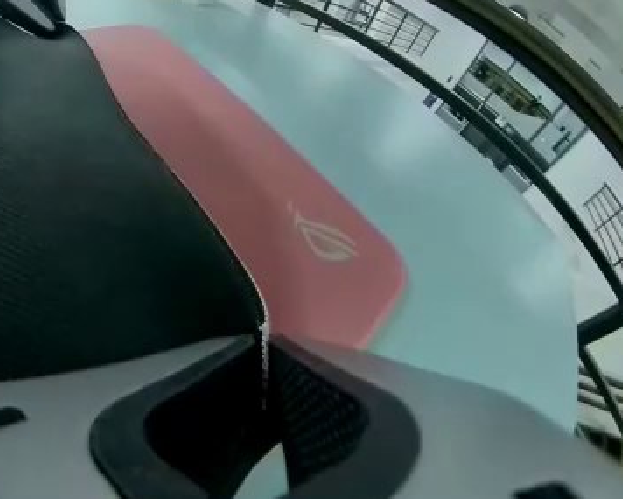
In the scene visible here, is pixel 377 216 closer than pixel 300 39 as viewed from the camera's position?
Yes

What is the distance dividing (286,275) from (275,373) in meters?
0.059

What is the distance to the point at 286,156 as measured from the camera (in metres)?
0.201

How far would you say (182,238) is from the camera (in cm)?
12.7

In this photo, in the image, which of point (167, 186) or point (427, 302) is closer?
point (167, 186)

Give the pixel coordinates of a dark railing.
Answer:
(482,46)

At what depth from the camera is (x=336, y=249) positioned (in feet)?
0.573

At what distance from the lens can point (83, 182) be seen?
111 mm

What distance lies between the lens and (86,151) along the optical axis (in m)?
0.116

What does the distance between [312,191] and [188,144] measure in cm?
9.9

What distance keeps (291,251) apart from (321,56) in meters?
0.411

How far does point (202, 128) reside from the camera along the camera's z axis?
0.583ft

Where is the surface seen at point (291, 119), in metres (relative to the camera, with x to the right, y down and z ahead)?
(-0.017, -0.129, 0.242)

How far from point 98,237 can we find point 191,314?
64 millimetres

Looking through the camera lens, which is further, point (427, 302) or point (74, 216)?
point (427, 302)

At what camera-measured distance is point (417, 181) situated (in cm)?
28.2

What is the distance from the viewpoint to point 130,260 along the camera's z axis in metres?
0.112

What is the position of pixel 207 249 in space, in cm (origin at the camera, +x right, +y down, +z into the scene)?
(-5.4, 0.1, 13.0)
